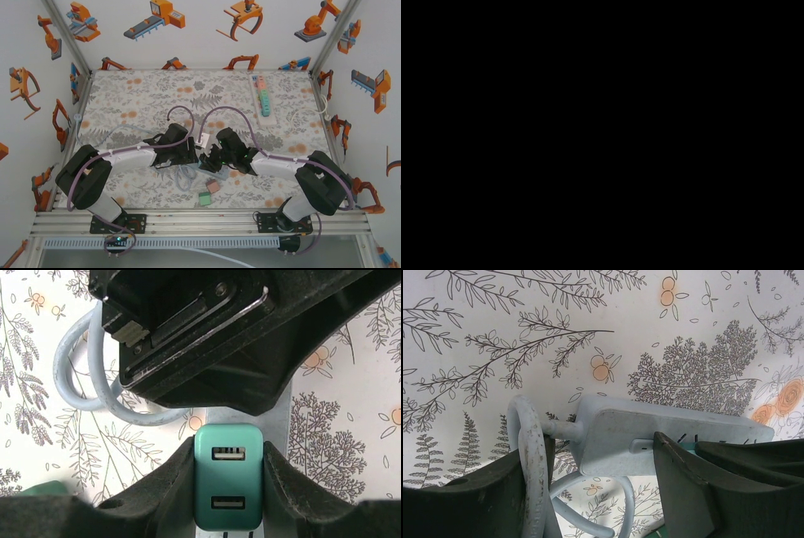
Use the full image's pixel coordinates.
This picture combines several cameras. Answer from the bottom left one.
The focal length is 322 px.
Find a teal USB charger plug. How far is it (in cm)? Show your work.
Location: (228, 477)
Opposite edges: (229, 423), (229, 530)
Size in the image = 530 − 423 = 107 px
Physical size ≈ 3.9 cm
Depth = focal length × physical size ÷ size in the image = 322 × 3.9 ÷ 107 = 11.7 cm
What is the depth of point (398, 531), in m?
0.032
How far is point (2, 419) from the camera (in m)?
0.204
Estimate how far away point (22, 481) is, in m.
0.200
